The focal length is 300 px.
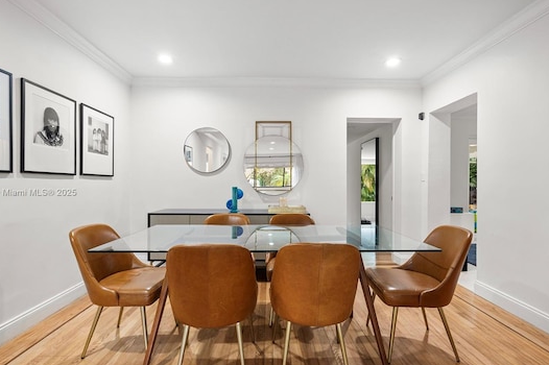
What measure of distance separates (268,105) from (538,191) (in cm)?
299

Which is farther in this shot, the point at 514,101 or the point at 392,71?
the point at 392,71

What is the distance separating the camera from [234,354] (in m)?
1.93

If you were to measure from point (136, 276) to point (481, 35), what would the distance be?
3.65m

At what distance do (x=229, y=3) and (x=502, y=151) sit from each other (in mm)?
2698

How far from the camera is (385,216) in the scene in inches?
192

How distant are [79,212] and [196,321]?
210 cm

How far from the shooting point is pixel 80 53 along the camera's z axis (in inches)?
118

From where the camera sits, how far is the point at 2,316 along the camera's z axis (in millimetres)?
2058

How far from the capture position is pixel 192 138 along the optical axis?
4.04 metres

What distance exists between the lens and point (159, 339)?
6.99ft

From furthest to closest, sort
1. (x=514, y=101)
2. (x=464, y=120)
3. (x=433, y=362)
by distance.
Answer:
(x=464, y=120)
(x=514, y=101)
(x=433, y=362)

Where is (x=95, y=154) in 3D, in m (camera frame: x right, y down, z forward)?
(-1.91, -0.29, 3.20)

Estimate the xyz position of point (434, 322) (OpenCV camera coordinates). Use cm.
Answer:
(130, 114, 237)

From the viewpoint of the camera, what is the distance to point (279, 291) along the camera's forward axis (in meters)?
1.61

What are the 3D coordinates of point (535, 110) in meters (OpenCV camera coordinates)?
(2.09, -0.58, 2.38)

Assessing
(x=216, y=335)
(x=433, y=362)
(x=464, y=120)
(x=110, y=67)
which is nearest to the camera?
(x=433, y=362)

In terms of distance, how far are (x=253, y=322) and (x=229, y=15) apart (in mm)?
2539

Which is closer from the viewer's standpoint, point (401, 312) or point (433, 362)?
point (433, 362)

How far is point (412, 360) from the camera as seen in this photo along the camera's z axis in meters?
1.86

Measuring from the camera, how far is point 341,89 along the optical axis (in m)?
4.08

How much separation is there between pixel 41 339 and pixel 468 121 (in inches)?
246

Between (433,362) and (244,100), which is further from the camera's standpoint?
(244,100)
